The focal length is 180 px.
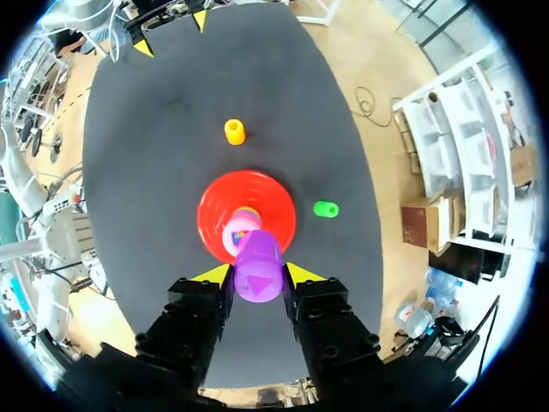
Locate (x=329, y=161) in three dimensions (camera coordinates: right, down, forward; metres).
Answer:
(0.123, -0.074, 0.324)

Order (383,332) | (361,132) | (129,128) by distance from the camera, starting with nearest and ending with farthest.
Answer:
1. (129,128)
2. (361,132)
3. (383,332)

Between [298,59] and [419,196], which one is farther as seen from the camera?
[419,196]

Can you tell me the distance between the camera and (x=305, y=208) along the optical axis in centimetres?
32.5

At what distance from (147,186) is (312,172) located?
32.6 centimetres

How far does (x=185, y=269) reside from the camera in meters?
0.319

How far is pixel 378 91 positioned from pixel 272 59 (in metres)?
1.364

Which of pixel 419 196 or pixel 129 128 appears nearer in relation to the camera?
pixel 129 128

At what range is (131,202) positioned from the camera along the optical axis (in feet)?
1.017

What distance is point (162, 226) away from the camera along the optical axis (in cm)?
31.5

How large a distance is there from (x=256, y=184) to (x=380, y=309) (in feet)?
1.465

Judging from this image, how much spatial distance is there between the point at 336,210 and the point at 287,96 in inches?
9.35

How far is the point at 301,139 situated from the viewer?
321 millimetres

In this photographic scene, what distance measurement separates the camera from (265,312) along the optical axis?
0.327 m

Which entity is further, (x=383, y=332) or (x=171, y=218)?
(x=383, y=332)

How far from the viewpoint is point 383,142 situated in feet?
3.637

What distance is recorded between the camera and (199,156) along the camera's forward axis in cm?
31.4

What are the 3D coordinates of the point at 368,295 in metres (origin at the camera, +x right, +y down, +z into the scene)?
(0.246, 0.226, 0.336)

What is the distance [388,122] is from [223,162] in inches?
56.49

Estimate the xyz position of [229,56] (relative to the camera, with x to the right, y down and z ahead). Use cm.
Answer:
(-7.9, -32.6, 30.8)

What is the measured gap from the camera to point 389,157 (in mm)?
1115

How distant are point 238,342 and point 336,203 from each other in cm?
37.9

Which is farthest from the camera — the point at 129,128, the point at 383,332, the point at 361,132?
the point at 383,332
